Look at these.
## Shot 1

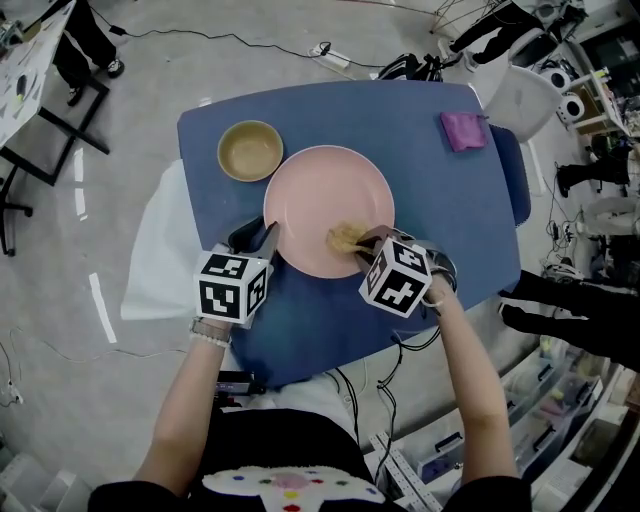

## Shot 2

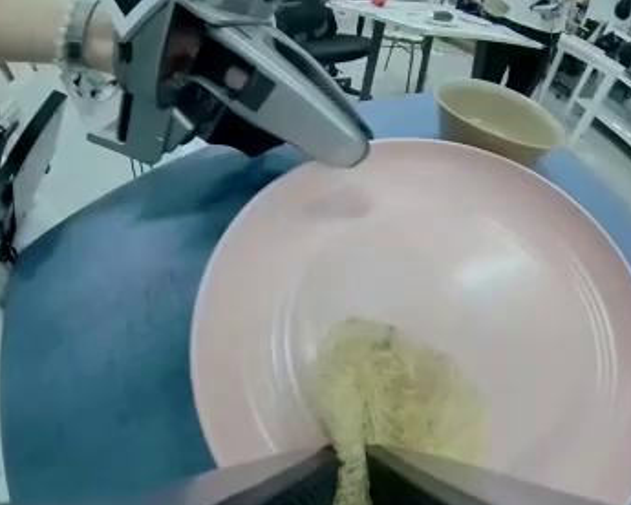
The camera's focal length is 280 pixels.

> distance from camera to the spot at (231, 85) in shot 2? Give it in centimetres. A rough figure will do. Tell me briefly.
Maybe 14 cm.
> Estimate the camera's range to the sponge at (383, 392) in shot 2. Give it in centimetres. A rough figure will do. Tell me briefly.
Maybe 10 cm.
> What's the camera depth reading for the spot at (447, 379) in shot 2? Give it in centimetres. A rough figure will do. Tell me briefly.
Maybe 11 cm.
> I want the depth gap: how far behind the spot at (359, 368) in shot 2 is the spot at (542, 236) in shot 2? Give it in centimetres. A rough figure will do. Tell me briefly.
Something like 4 cm.
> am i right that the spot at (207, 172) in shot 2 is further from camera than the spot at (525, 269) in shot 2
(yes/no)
Yes
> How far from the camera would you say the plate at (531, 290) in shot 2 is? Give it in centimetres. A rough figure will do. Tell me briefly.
The depth is 14 cm.
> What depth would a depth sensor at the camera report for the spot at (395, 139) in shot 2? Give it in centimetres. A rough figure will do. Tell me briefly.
Close to 18 cm.
